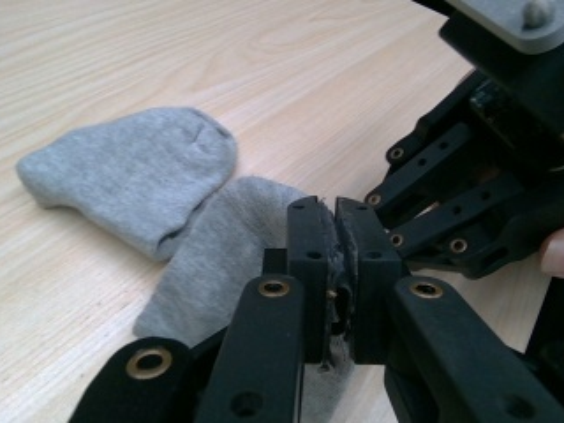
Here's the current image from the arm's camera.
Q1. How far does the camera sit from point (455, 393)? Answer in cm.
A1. 4.7 centimeters

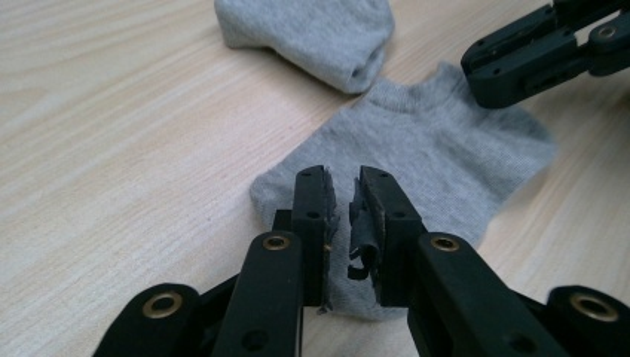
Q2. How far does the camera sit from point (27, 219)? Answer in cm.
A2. 11.4 centimeters

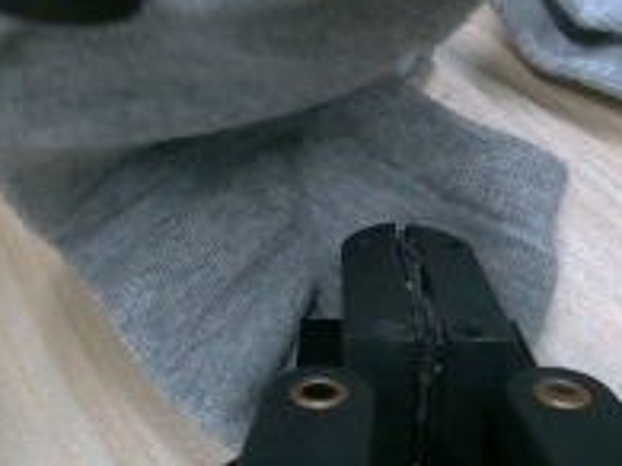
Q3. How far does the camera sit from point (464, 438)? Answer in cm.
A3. 7.3 centimeters

